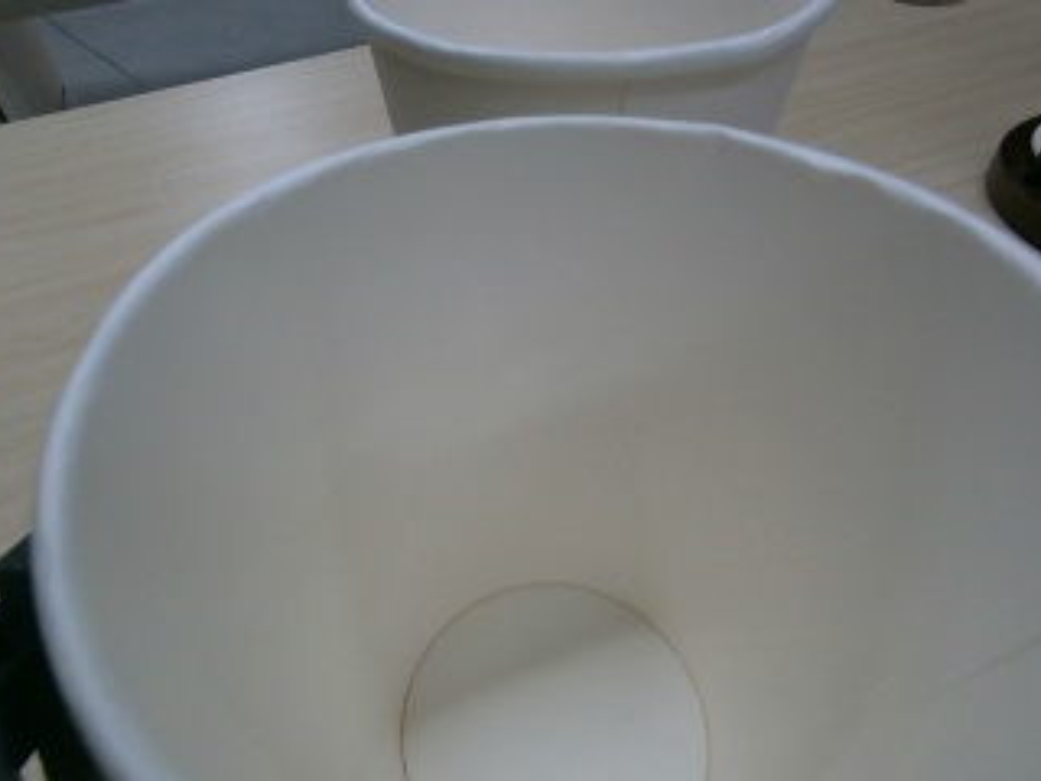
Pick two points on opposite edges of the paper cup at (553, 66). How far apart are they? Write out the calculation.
True span ≈ 6.7 cm
Opposite edges: (378, 66), (795, 66)
Span in the image = 795 - 378 = 417 px
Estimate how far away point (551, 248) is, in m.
0.100
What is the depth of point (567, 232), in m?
0.099
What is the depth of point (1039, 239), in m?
0.233
